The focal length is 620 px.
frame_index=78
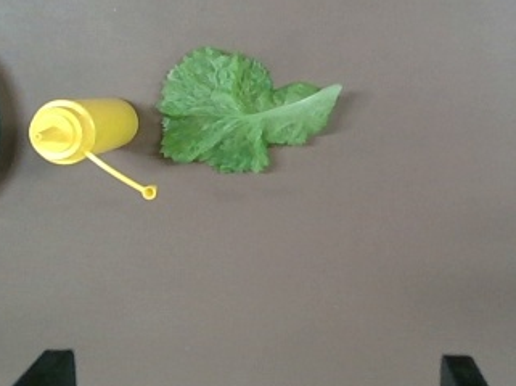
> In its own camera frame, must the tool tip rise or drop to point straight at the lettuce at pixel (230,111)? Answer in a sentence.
From the wrist cam's viewpoint, getting the tool on the lettuce at pixel (230,111) means going up.
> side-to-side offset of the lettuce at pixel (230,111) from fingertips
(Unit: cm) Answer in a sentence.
The arm's lateral step to align the jaws with the lettuce at pixel (230,111) is 5.3 cm to the left.
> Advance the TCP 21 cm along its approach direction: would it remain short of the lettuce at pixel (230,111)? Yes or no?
yes
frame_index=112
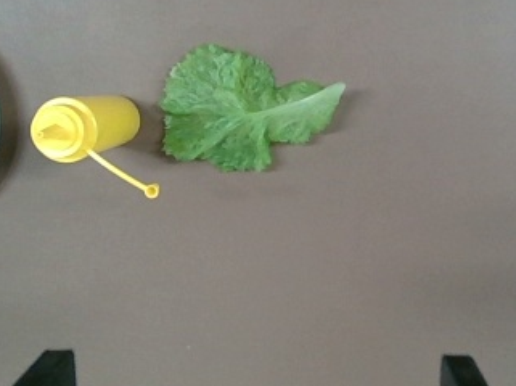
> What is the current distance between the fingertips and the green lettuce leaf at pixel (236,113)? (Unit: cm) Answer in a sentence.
The distance separating the green lettuce leaf at pixel (236,113) from the fingertips is 41.6 cm.
